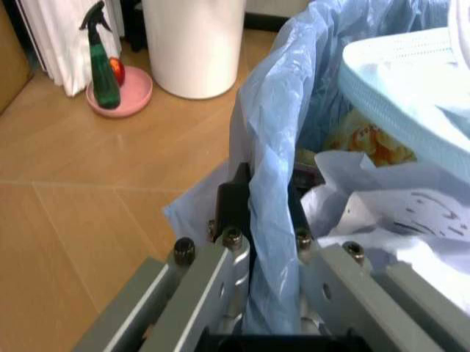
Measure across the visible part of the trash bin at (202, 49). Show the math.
Real span ≈ 31.1 cm
Opposite edges: (148, 49), (239, 49)
Span in pixels = 239 - 148 = 91 px
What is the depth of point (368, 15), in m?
0.151
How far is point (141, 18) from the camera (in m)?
1.047
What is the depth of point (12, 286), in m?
0.475
